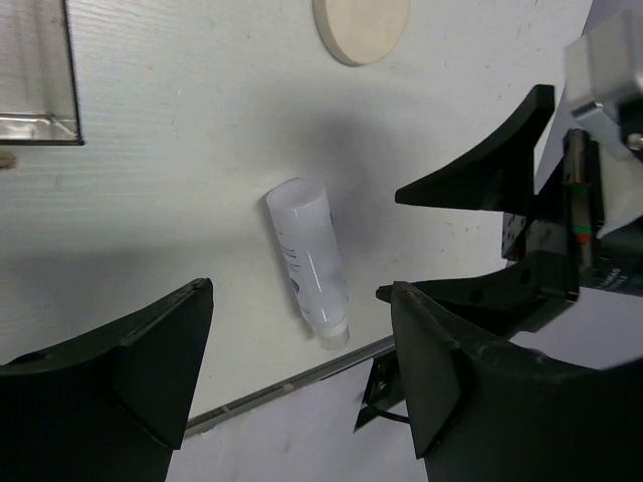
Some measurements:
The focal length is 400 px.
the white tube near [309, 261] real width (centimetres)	4.3
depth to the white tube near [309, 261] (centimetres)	30.3
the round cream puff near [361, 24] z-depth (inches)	11.0
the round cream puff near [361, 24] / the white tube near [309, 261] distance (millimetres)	175
